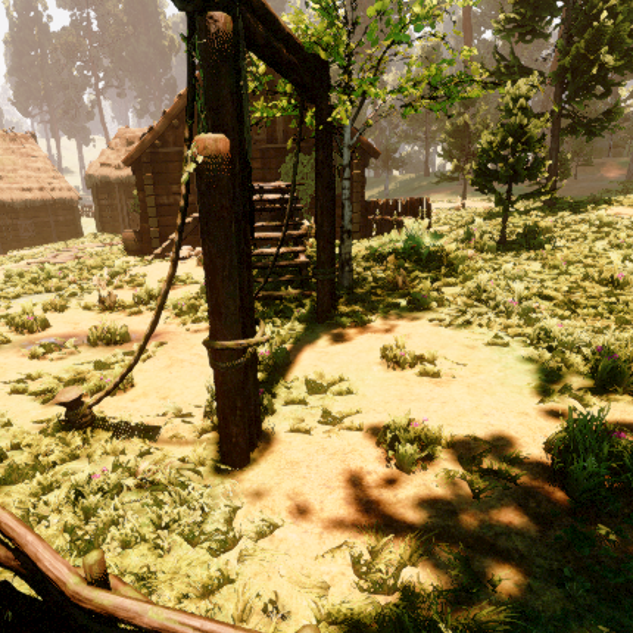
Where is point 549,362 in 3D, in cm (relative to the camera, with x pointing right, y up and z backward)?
(234, -51, -502)

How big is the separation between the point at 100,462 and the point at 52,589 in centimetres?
221

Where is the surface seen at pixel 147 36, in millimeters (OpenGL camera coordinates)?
(-27156, 43958, -77521)

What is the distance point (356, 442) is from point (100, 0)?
89729 mm

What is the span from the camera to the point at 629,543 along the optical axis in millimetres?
2788

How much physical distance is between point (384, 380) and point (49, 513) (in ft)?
10.9

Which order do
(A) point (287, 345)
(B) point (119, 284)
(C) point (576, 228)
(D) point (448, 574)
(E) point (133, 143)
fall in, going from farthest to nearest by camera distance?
(E) point (133, 143) > (C) point (576, 228) > (B) point (119, 284) > (A) point (287, 345) > (D) point (448, 574)

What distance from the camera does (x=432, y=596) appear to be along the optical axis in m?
2.44

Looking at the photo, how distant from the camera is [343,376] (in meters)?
5.18

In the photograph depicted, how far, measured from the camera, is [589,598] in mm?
2478

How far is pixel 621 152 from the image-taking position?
54.3 meters

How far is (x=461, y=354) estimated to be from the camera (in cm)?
550

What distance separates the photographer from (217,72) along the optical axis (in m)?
3.21

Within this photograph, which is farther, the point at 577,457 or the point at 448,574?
the point at 577,457

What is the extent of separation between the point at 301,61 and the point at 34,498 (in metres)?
5.24

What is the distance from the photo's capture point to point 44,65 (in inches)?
2903

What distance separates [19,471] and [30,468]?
0.12 metres

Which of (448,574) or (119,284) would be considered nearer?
(448,574)

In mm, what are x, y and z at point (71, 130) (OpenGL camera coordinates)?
(-40429, 30124, -77140)

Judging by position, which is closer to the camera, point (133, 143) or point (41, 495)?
point (41, 495)

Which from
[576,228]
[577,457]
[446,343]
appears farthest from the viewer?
[576,228]

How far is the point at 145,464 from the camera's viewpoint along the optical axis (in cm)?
347

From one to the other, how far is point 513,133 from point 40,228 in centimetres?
3076
